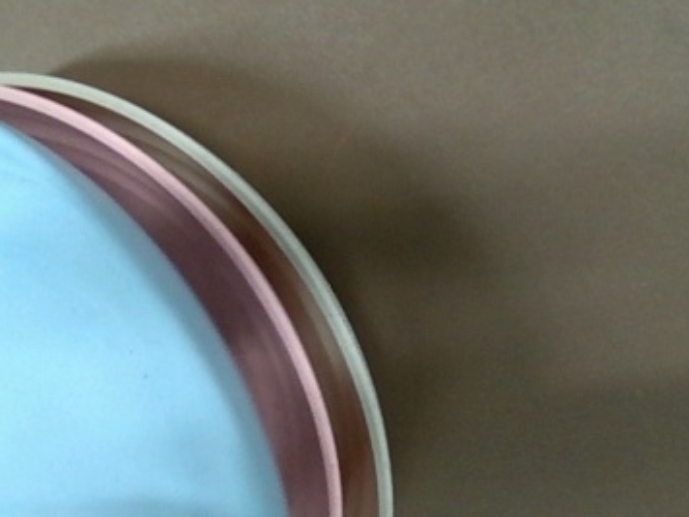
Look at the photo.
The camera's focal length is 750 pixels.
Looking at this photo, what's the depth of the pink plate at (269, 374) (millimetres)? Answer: 156 millimetres.
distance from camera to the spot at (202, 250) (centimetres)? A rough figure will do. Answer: 16 centimetres.
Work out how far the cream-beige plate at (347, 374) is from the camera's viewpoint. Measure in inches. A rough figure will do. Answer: 6 inches.
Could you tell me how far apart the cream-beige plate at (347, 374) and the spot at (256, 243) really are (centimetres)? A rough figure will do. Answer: 4 centimetres.
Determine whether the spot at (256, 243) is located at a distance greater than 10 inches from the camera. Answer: No.
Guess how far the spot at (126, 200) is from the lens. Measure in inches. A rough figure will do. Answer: 6 inches.
